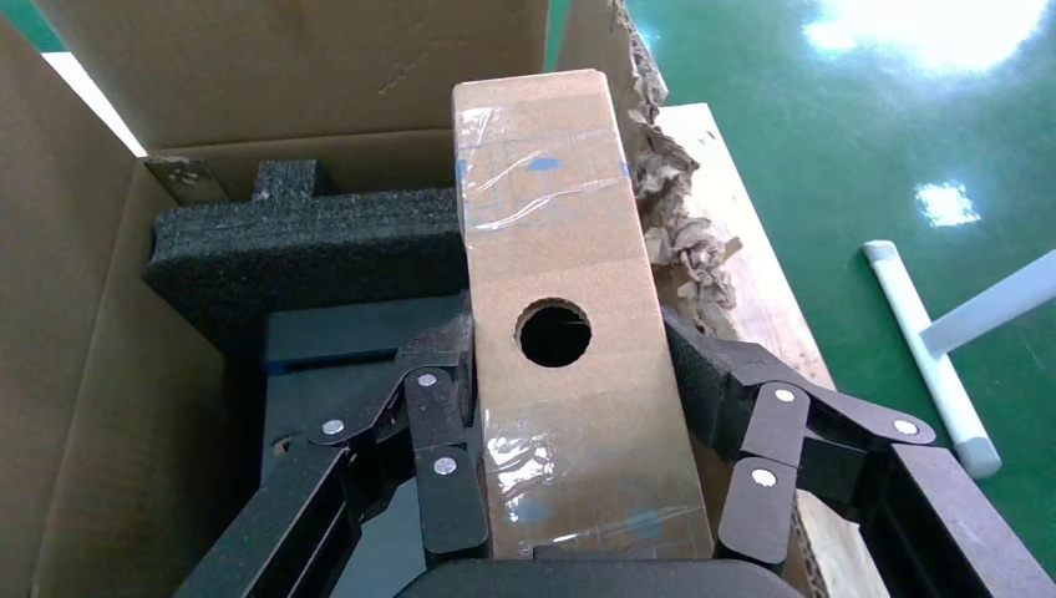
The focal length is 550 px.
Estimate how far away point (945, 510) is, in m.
0.082
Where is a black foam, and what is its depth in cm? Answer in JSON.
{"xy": [284, 252], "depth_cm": 36.0}
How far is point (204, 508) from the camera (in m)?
0.395
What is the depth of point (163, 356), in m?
0.370
